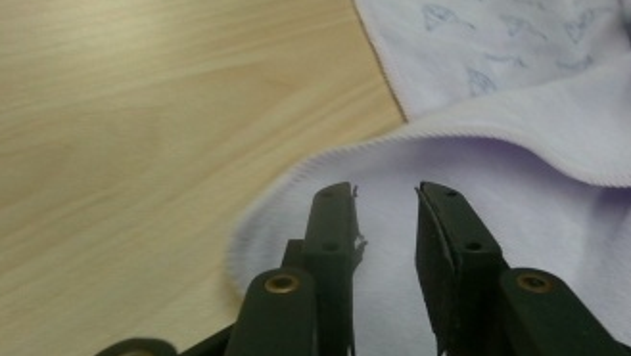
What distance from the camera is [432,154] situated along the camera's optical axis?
15.8 centimetres

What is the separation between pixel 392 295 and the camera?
12.0 cm

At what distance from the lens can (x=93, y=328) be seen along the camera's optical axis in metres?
0.11

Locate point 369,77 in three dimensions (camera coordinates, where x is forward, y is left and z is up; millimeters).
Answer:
(193, -25, 47)

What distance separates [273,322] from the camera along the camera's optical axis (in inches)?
2.41

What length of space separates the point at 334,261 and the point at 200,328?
0.06 m

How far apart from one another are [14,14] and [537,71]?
244 millimetres

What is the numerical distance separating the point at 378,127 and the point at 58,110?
118 millimetres

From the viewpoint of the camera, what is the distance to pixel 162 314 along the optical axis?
0.12 meters

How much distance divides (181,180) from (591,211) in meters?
0.17

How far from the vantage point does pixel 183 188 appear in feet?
0.47

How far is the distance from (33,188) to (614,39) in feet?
1.04

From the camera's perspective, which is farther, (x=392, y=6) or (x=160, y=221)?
(x=392, y=6)

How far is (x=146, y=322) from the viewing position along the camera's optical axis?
116 mm

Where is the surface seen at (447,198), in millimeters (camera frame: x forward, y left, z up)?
(91, -30, -5)

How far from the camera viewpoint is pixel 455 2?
0.803ft

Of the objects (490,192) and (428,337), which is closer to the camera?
(428,337)

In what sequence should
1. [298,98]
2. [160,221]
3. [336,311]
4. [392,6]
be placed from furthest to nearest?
[392,6] > [298,98] > [160,221] > [336,311]

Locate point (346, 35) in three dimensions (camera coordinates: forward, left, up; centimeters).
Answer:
(20.7, -1.6, 7.0)

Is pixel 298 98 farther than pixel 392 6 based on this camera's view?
No

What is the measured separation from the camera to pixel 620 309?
0.12m

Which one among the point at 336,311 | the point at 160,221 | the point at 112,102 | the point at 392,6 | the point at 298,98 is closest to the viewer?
the point at 336,311

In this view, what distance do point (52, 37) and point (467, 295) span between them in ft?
0.57
